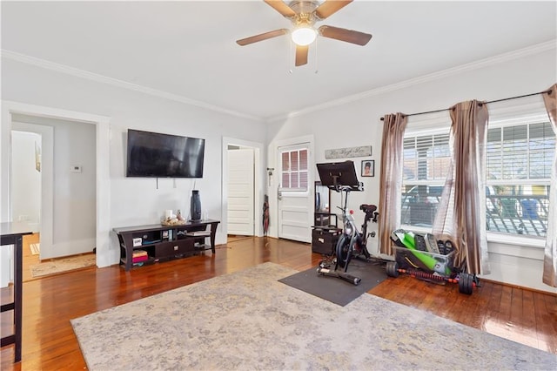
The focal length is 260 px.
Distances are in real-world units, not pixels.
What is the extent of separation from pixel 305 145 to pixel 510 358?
422 cm

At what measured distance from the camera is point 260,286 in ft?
10.1

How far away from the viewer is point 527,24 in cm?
254

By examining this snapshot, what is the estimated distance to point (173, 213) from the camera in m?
4.56

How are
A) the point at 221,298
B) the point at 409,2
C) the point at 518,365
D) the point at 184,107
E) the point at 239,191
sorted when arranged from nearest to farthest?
the point at 518,365 → the point at 409,2 → the point at 221,298 → the point at 184,107 → the point at 239,191

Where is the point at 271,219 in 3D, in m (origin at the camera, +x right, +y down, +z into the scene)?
(-0.15, 0.80, 5.98)

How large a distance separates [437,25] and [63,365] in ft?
13.8

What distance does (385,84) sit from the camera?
4.04 metres

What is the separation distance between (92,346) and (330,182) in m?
3.10

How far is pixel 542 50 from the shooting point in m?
2.91

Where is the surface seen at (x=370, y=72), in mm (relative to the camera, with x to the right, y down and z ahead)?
(1291, -1585, 3631)

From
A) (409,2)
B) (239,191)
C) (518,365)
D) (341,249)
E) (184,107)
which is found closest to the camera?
(518,365)

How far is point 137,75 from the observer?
3713 mm

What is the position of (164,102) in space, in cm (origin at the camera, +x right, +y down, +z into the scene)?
(-197, -143, 445)

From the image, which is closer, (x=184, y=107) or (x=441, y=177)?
(x=441, y=177)

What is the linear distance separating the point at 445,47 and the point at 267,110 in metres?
3.27

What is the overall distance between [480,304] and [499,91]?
8.25 ft

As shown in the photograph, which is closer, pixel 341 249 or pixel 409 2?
pixel 409 2

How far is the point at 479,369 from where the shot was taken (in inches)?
66.7

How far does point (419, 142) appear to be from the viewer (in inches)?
155

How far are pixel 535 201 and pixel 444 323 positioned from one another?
2041 millimetres

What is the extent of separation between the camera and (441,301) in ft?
8.80

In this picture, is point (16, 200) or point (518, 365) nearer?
point (518, 365)
